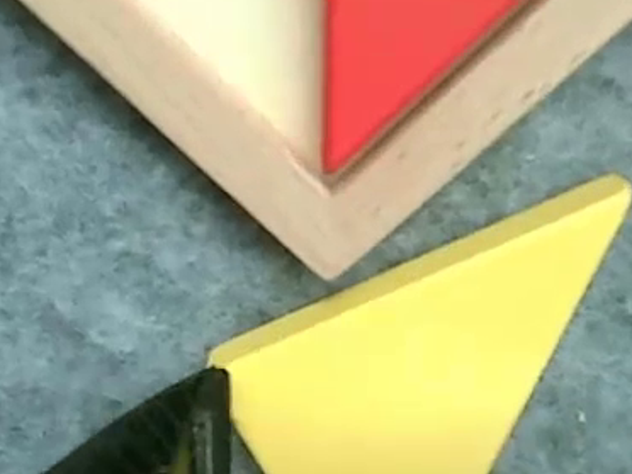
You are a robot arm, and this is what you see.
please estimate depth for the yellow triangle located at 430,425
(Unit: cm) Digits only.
11.6
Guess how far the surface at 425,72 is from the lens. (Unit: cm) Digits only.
10.0
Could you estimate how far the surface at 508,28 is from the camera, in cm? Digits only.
10.1
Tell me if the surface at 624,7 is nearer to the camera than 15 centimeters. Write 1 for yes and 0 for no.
1
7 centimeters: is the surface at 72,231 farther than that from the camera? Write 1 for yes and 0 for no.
1
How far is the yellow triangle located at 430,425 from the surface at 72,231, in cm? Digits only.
6.2
